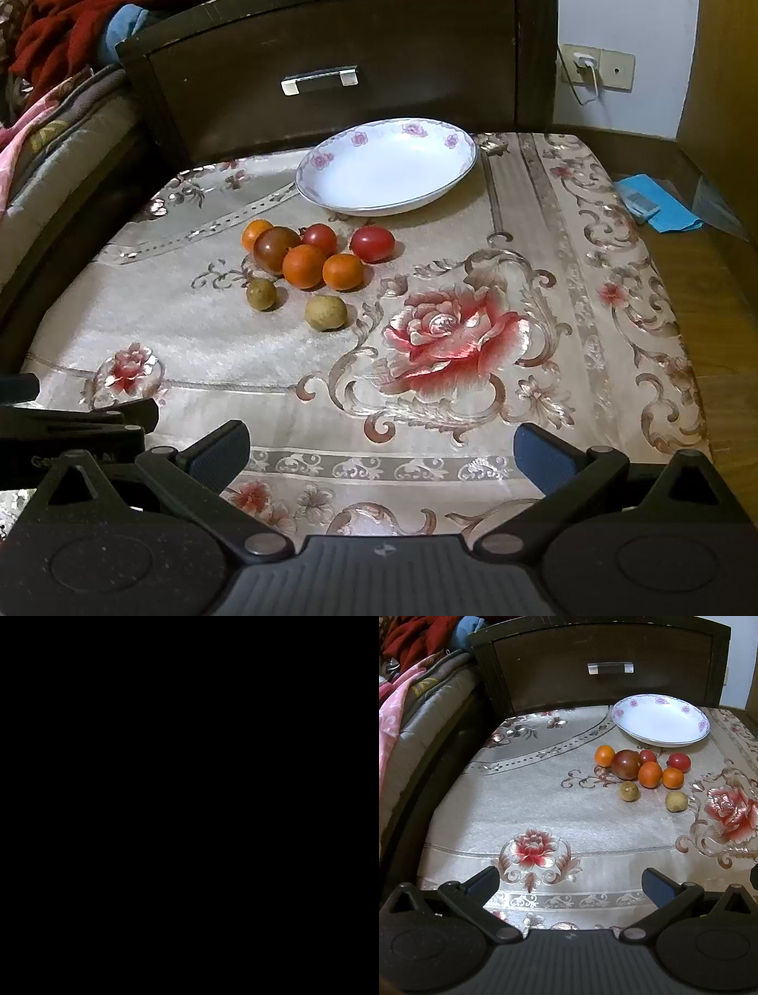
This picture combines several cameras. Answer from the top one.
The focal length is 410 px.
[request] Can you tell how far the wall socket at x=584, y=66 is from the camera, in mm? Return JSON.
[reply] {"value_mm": 667}
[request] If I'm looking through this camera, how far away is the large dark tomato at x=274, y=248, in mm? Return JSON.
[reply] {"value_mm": 321}
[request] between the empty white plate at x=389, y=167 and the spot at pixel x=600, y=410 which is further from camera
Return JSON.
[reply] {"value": "empty white plate at x=389, y=167"}
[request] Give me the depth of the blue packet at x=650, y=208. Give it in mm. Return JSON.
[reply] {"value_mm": 707}
